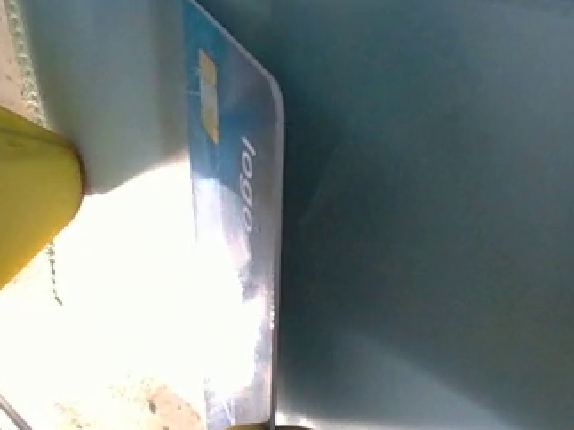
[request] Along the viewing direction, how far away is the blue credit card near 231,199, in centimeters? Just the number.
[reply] 11.8
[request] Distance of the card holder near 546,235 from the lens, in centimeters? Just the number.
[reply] 9.0
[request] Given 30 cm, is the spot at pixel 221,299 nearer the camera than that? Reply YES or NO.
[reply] YES
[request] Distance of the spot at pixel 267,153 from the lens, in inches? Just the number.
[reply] 4.2
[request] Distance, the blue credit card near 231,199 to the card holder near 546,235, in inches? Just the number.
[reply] 2.0
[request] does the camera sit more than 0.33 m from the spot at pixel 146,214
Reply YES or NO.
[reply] NO
